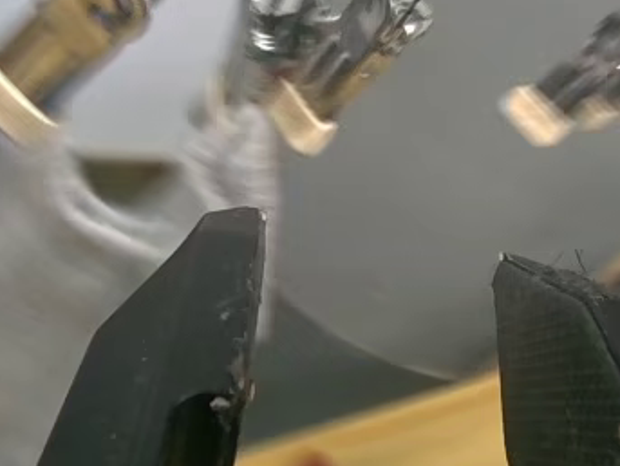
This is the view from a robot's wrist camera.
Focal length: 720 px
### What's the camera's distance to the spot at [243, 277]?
The spot at [243, 277] sits about 8.0 cm away.

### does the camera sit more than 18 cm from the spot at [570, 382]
No

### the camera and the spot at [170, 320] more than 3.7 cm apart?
Yes

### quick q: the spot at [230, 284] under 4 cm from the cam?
No

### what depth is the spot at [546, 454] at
It's about 7.8 cm away.

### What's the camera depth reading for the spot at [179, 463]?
Approximately 6.5 cm.

